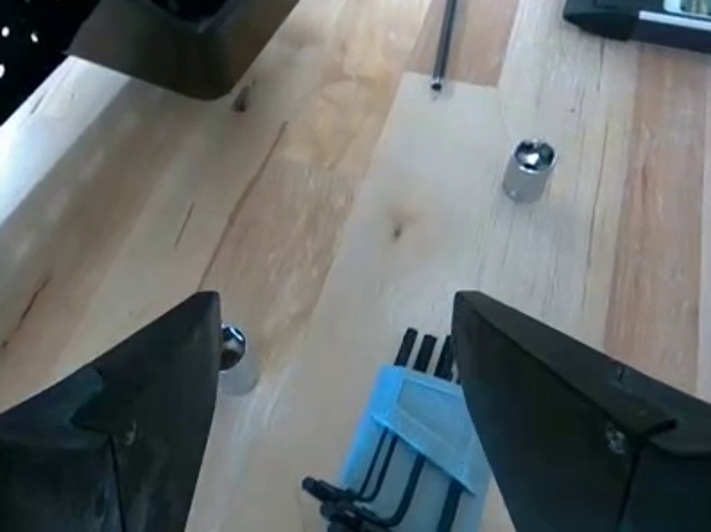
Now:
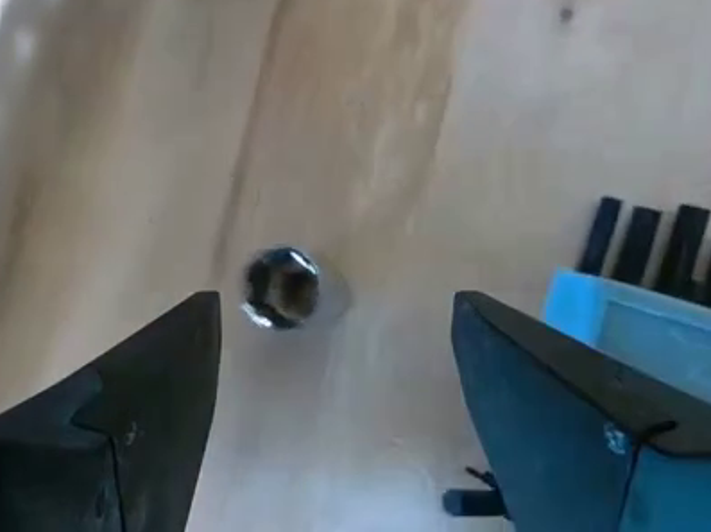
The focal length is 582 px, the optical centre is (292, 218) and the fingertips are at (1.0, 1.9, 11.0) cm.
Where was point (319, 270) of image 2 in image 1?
[247, 349]
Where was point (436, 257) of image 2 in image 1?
[314, 355]
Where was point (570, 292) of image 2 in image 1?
[387, 375]
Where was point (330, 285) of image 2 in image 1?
[247, 366]
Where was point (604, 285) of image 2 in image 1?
[405, 372]
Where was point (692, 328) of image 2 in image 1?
[448, 395]
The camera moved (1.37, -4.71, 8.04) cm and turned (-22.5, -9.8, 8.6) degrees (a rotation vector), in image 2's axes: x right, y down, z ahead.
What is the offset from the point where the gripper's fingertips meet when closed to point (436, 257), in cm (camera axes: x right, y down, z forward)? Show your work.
Match in image 1: (314, 355)
Lens distortion: small
Without the rotation = (314, 355) rotated by (22.5, 9.8, -8.6) degrees = (419, 111)
Parallax in y = 111 - 257 = -146 px
Pixels from centre = 111 - 218 = -107 px
Depth = (focal length × move down - pixels from centre × move ahead) / parallax = (582 × (-4.71) - (-107) × 8.04) / (-146) = (-2741.22 - (-860.28)) / (-146) = -1880.94 / (-146) = 12.9 cm
Right of the camera = (x - centre x) × depth / focal length = (436 - 292) × 12.9 / 582 = 3.2 cm
Down from the camera = (y - centre y) × depth / focal length = (257 - 218) × 12.9 / 582 = 0.9 cm
Offset = (right, down, depth) - fingertips = (3.2, 0.9, 12.9) - (1.0, 1.9, 11.0) = (2.2, -1.0, 1.9) cm
Between the fingers? no
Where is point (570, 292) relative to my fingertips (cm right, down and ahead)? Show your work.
Match in image 1: (387, 375)
Lens distortion: small
Without the rotation = (387, 375) rotated by (22.5, 9.8, -8.6) degrees = (497, 120)
Parallax in y = 120 - 292 = -172 px
Pixels from centre = 120 - 218 = -98 px
Depth = (focal length × move down - pixels from centre × move ahead) / parallax = (582 × (-4.71) - (-98) × 8.04) / (-172) = (-2741.22 - (-787.92)) / (-172) = -1953.3 / (-172) = 11.4 cm
Right of the camera = (x - centre x) × depth / focal length = (570 - 292) × 11.4 / 582 = 5.4 cm
Down from the camera = (y - centre y) × depth / focal length = (292 - 218) × 11.4 / 582 = 1.4 cm
Offset = (right, down, depth) - fingertips = (5.4, 1.4, 11.4) - (1.0, 1.9, 11.0) = (4.4, -0.5, 0.4) cm
Between the fingers? maybe
